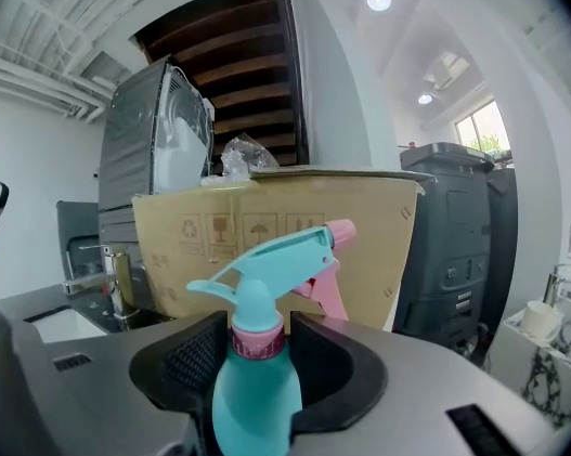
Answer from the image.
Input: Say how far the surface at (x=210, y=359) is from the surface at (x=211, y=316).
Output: approximately 2.7 cm
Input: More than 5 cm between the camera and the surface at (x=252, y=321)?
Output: yes
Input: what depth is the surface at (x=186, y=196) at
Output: approximately 23.2 cm
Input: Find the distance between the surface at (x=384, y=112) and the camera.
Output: approximately 42.3 cm
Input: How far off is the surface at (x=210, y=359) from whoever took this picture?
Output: approximately 7.7 cm
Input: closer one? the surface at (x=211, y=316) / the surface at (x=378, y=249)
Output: the surface at (x=211, y=316)
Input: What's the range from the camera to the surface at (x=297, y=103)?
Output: approximately 141.5 cm
